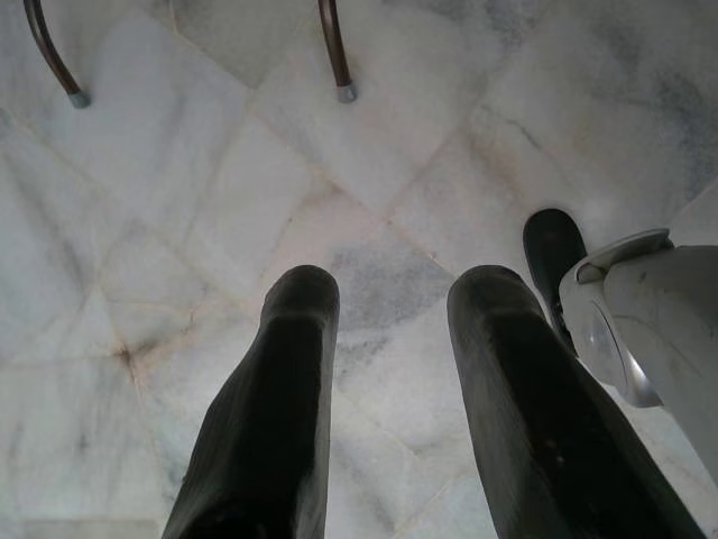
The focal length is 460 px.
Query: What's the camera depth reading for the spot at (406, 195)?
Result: I'd estimate 616 mm.
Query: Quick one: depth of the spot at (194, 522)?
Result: Somewhere near 69 mm.
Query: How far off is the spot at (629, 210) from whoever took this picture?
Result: Around 562 mm.
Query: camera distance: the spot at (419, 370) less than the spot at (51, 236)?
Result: yes
